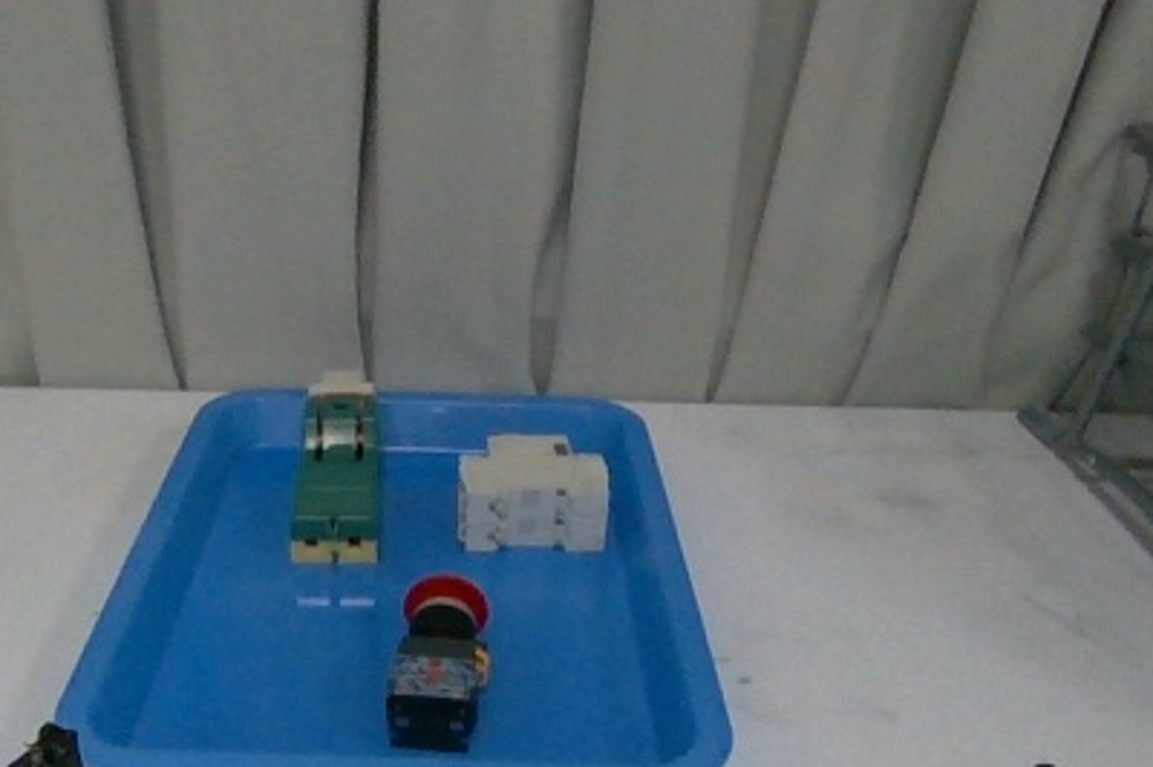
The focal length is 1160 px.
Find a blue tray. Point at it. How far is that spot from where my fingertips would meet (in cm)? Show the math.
Where the fingertips would meet: pixel (526, 755), depth ≈ 10.2 cm
Blue tray: pixel (232, 670), depth ≈ 52.7 cm
Ahead = object depth - fingertip depth = 52.7 - 10.2 = 42.5 cm
Right of the fingertips ≈ -9.7 cm
Down from the fingertips ≈ 5.1 cm
Straight-line distance = sqrt(ahead^2 + right^2 + down^2) = sqrt(42.5^2 + (-9.7)^2 + 5.1^2) = 43.9 cm
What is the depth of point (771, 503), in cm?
65.8
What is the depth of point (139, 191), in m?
0.686
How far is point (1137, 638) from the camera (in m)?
0.557
